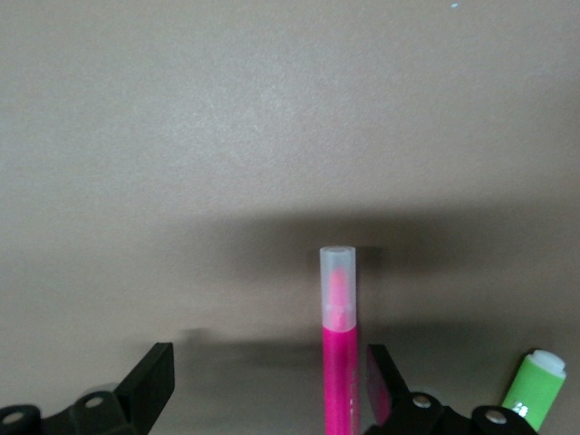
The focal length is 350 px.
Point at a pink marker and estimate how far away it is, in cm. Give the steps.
Pixel: (340, 348)
Edge pixels: (322, 341), (358, 340)
Size in pixels = √((358 - 322)² + (341 - 340)²) = 36 px
Actual size ≈ 1.6 cm
Distance = focal length × actual size / size in pixels = 350 × 1.6 / 36 = 15.6 cm
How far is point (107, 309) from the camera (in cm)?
16.6
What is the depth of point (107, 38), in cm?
15.0
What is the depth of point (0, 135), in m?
0.158
